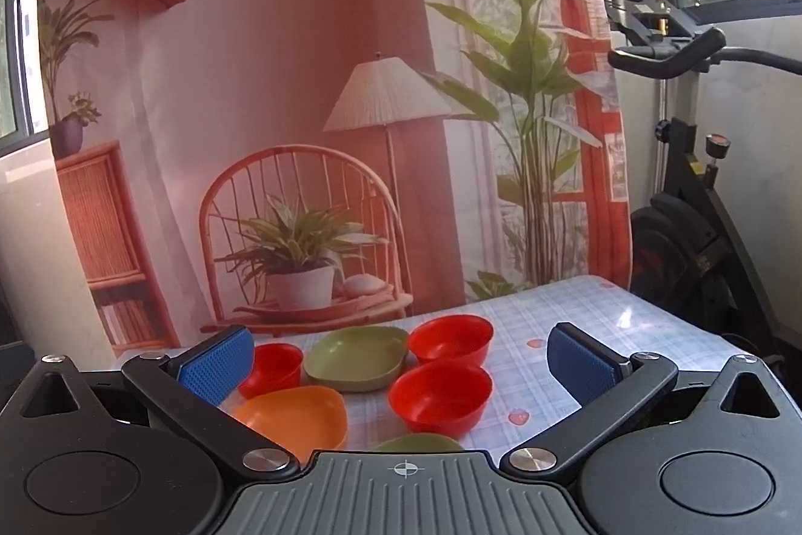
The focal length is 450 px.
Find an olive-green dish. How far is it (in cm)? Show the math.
Location: (352, 359)
Edges: (304, 359), (404, 359)
Size in pixels = 404 − 304 = 100 px
Physical size ≈ 14.5 cm
Distance = focal length × physical size ÷ size in pixels = 450 × 14.5 ÷ 100 = 65.2 cm
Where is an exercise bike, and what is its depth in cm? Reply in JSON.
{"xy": [692, 263], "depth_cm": 79.3}
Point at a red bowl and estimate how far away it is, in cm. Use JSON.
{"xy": [443, 397], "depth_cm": 52.0}
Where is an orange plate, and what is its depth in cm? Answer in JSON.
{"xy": [305, 419], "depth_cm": 52.1}
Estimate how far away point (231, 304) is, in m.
0.905
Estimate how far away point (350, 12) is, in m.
0.770
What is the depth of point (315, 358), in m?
0.635
